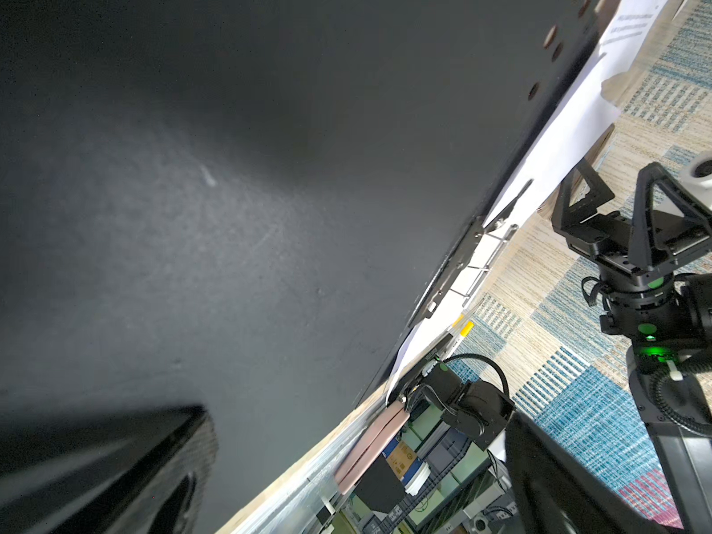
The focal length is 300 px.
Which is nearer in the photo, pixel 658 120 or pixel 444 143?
pixel 444 143

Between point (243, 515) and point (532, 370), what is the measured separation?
72.6 centimetres

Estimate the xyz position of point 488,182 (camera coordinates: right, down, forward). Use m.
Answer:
(0.076, -0.045, 0.166)

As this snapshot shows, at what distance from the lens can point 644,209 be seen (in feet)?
0.801

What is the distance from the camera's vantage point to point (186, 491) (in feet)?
0.277

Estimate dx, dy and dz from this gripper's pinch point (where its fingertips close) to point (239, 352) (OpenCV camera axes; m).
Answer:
(-0.038, -0.025, -0.003)

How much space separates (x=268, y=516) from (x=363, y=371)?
0.175 m

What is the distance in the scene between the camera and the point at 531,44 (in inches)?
4.06

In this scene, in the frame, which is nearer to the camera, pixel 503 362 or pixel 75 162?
pixel 75 162

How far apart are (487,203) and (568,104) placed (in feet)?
0.239

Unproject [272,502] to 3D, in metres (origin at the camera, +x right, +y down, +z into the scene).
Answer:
(-0.068, 0.181, 0.252)

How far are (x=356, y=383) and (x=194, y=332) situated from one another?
6.23 inches

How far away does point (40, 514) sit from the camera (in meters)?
0.072

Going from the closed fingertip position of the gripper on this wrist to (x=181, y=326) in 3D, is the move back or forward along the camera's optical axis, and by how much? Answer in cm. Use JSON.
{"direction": "back", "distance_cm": 2.4}

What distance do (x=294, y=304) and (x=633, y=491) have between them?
94.9 centimetres

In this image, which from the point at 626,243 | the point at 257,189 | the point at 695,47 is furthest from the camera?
the point at 695,47

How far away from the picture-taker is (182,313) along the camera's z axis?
6.9 cm

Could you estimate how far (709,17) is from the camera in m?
0.467

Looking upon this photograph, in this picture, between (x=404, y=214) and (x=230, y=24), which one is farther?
(x=404, y=214)

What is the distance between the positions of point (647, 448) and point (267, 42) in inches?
36.61

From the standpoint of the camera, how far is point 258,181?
2.44 inches

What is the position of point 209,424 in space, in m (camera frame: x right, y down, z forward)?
(-0.045, 0.046, 0.096)

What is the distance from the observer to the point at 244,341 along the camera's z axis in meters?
0.091

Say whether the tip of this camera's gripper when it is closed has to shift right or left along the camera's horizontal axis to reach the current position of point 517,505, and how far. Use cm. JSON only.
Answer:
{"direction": "right", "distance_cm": 4.5}

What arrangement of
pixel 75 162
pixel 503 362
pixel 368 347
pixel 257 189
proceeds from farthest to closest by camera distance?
pixel 503 362
pixel 368 347
pixel 257 189
pixel 75 162

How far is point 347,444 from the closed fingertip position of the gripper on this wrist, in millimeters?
337

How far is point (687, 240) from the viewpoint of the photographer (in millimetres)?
244
